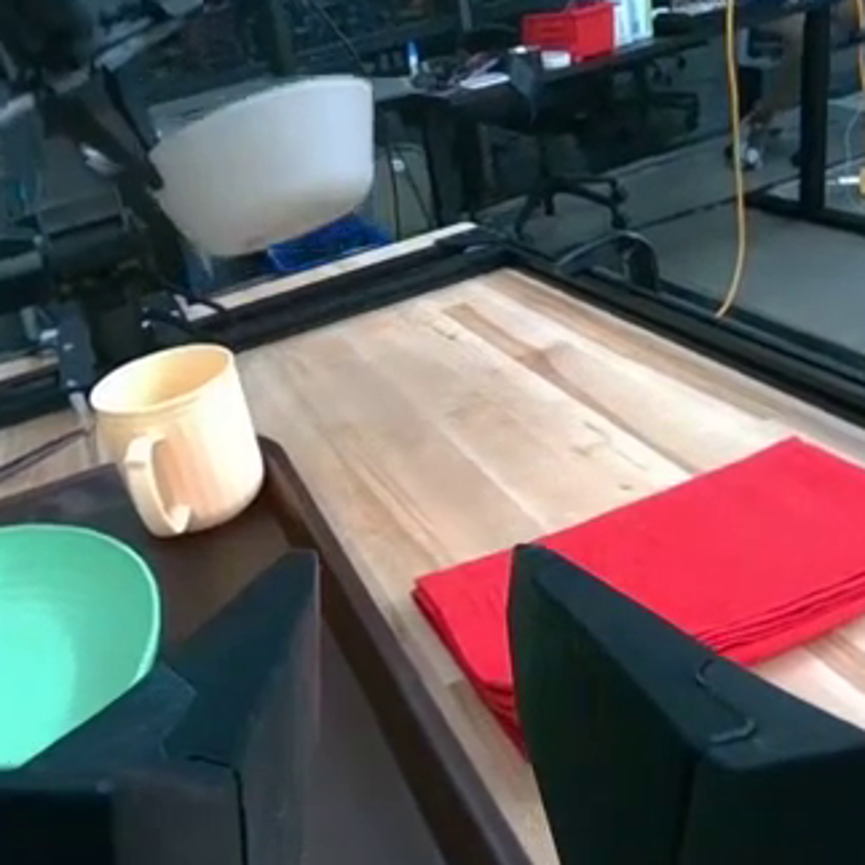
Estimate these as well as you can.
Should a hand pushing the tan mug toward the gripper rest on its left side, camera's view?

yes

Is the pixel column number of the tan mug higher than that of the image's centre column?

no

